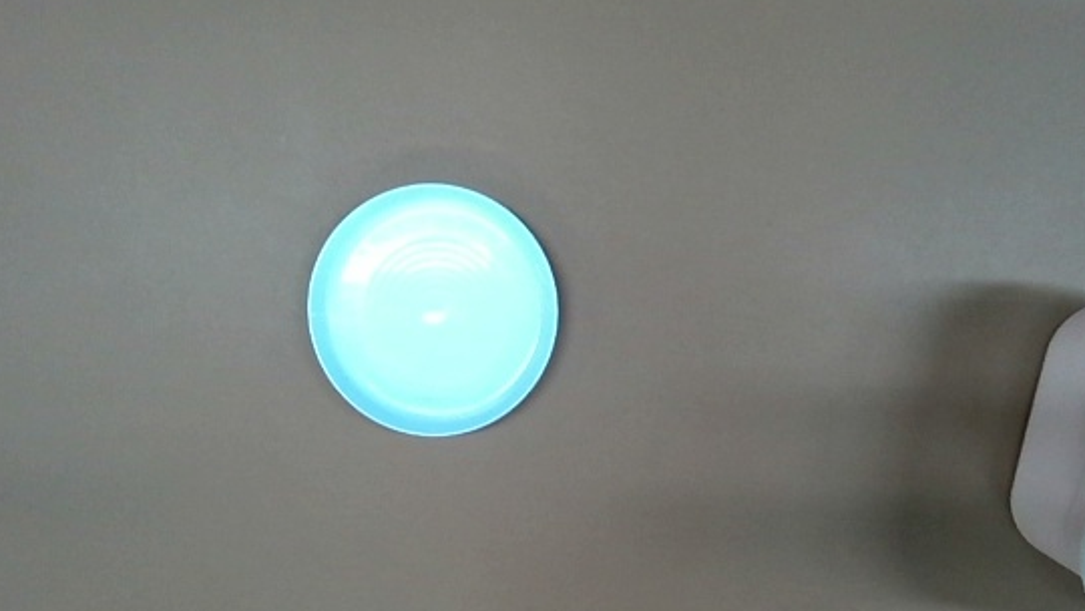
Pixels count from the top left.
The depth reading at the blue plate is 0.581 m.
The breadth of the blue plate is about 0.184 m.
